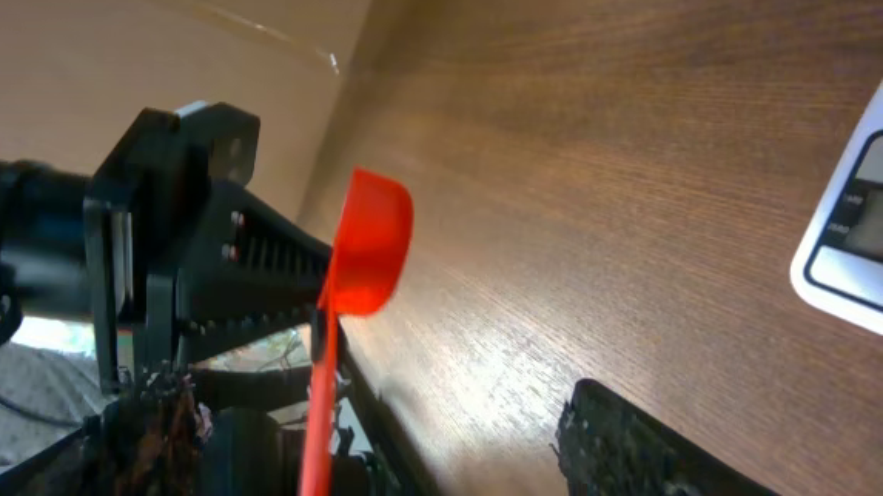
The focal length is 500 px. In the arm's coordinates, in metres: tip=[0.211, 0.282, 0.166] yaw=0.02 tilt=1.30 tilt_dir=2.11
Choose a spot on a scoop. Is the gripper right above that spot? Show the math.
Scoop: at (370, 247)
Going straight down, the gripper lands at: (847, 461)
Error right in the picture ~ -0.051 m
Error up in the picture ~ 0.064 m
Picture right, in the arm's axes = (cos(yaw), sin(yaw)) = (cos(0.02), sin(0.02)) = (1.000, 0.020)
Picture up, in the arm's axes = (-sin(yaw), cos(yaw)) = (-0.020, 1.000)
Move = error right * picture right + error up * picture up = -0.051 * (1.000, 0.020) + 0.064 * (-0.020, 1.000) = (-0.052, 0.063) m
Target = tip + move = (0.211, 0.282) + (-0.052, 0.063) = (0.159, 0.345) m
Distance to move = sqrt((-0.052)**2 + 0.063**2) = 0.082 m
Lined up (within 0.02 m)? 0.082 >= 0.02, so no
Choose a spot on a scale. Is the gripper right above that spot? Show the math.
Scale: at (837, 267)
Going straight down, the gripper lands at: (847, 461)
Error right in the picture ~ 0.028 m
Error up in the picture ~ 0.056 m
Picture right, in the arm's axes = (cos(yaw), sin(yaw)) = (cos(0.02), sin(0.02)) = (1.000, 0.020)
Picture up, in the arm's axes = (-sin(yaw), cos(yaw)) = (-0.020, 1.000)
Move = error right * picture right + error up * picture up = 0.028 * (1.000, 0.020) + 0.056 * (-0.020, 1.000) = (0.027, 0.057) m
Target = tip + move = (0.211, 0.282) + (0.027, 0.057) = (0.238, 0.339) m
Distance to move = sqrt(0.027**2 + 0.057**2) = 0.063 m
Lined up (within 0.02 m)? 0.063 >= 0.02, so no
